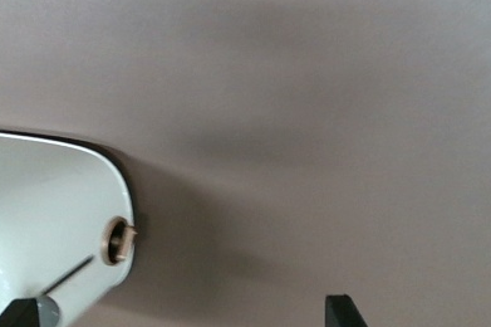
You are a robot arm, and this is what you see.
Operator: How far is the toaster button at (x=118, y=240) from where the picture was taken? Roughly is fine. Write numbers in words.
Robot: Thirty-nine centimetres
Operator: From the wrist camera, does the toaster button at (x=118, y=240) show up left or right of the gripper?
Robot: Left
